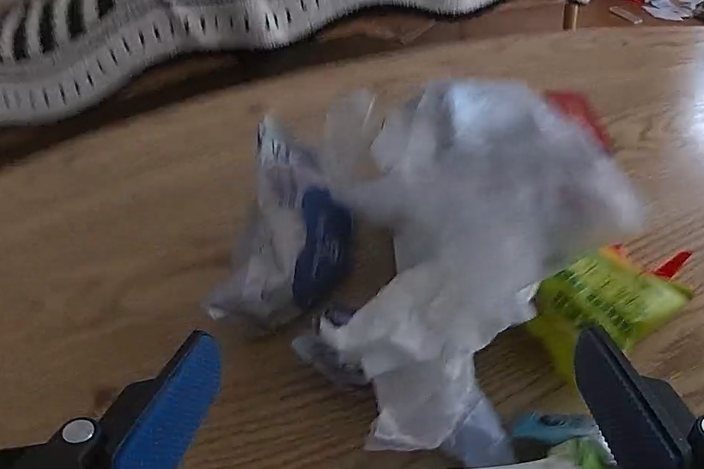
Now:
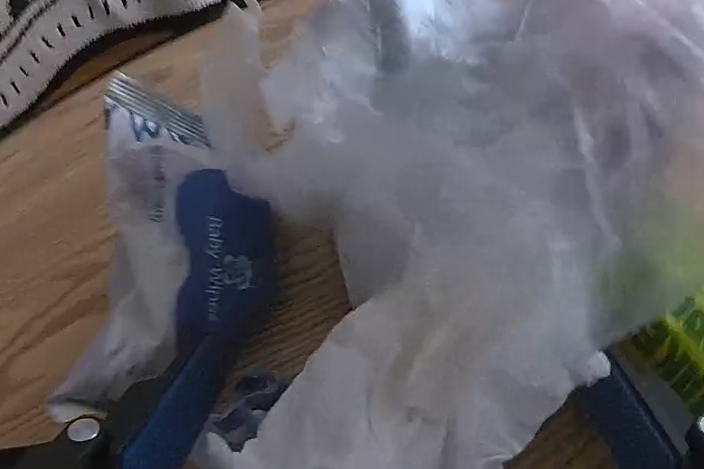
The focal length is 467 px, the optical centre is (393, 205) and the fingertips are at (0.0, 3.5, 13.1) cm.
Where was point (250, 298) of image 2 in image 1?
[333, 268]
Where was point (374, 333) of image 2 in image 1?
[417, 282]
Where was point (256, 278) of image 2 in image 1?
[339, 255]
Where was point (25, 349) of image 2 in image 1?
[139, 286]
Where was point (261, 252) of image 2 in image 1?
[344, 240]
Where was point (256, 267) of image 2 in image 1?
[340, 248]
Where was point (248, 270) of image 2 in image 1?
[337, 249]
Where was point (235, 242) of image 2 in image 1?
[331, 231]
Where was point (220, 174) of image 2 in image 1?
[326, 189]
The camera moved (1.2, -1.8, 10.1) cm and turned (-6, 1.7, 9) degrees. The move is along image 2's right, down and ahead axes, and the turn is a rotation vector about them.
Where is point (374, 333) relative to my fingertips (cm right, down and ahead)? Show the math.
In image 1: (417, 282)
Lens distortion: small
With the camera's turn undone = (417, 282) rotated by (6, -1.7, -9) degrees = (411, 229)
Disparity in y = 229 - 333 = -104 px
Pixels from centre = 229 - 205 = 24 px
Depth = (focal length * move down - pixels from centre * move ahead) / disparity = (467 * (-1.8) - 24 * 10.1) / (-104) = (-840.6 - 242.4) / (-104) = -1083 / (-104) = 10.4 cm
Right of the camera = (x - centre x) * depth / focal length = (374 - 393) * 10.4 / 467 = -0.4 cm
Down from the camera = (y - centre y) * depth / focal length = (333 - 205) * 10.4 / 467 = 2.9 cm
From the fingertips = (right, down, depth) - fingertips = (-0.4, 2.9, 10.4) - (0.0, 3.5, 13.1) = (-0.4, -0.6, -2.7) cm
Between the fingers? maybe
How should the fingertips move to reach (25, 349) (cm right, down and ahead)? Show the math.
In image 1: (139, 286)
Lens distortion: too large to triangulate
Depth by eye ≈ 15.6 cm
Right of the camera ≈ -16.8 cm
Down from the camera ≈ 6.6 cm
From the fingertips = (right, down, depth) - fingertips = (-16.8, 6.6, 15.6) - (0.0, 3.5, 13.1) = (-16.8, 3.1, 2.5) cm
Between the fingers? no
